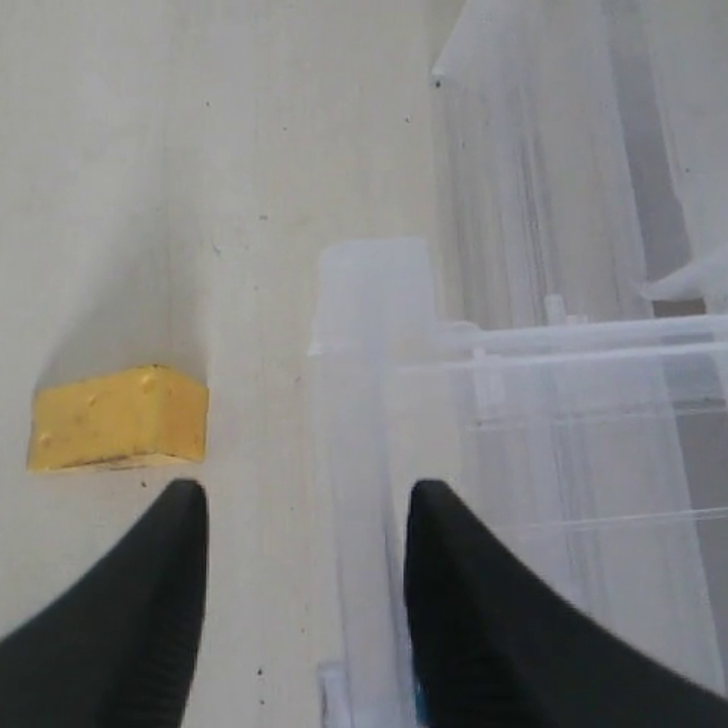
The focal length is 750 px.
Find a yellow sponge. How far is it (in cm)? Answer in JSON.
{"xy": [141, 416], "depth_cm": 28.1}
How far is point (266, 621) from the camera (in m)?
0.306
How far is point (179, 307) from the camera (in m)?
0.340
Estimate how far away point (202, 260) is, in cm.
34.9
